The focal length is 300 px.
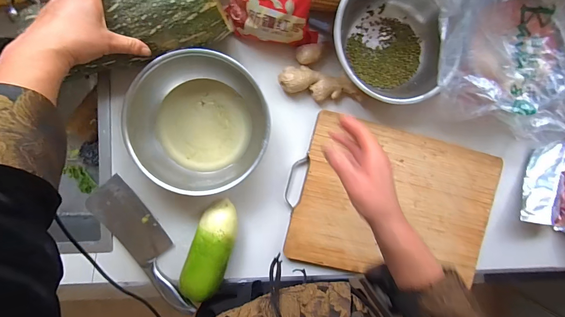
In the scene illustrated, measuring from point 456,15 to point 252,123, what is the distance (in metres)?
0.382

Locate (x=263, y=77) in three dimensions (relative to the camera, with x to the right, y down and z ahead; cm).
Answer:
(-3.5, -15.1, 55.7)

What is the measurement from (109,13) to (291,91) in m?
0.296

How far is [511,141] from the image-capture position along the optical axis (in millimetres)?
617

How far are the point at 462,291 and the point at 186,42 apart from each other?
48.7 centimetres

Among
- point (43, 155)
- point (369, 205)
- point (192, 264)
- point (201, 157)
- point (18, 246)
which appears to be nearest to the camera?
point (18, 246)

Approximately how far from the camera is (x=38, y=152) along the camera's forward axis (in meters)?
0.279

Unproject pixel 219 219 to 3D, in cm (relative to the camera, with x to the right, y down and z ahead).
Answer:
(-10.7, 10.2, 50.2)

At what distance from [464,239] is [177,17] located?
2.151 ft

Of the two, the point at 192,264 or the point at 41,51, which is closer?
the point at 41,51

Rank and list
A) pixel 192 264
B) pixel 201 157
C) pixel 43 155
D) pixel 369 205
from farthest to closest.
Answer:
pixel 201 157
pixel 192 264
pixel 369 205
pixel 43 155

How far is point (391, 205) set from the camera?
349 millimetres

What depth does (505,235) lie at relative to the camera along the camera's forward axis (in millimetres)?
706

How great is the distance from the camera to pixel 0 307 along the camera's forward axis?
20.2cm

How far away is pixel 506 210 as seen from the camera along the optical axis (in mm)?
677

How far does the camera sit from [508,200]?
2.158 feet

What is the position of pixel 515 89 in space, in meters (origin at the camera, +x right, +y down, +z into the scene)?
(0.397, -0.118, 0.509)

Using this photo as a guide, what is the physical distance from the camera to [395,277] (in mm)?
367

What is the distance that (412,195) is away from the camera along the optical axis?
0.578 m

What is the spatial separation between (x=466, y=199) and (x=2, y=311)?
685 millimetres

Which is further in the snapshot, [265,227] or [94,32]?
[265,227]

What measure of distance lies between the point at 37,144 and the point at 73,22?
0.154 meters

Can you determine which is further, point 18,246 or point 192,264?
point 192,264
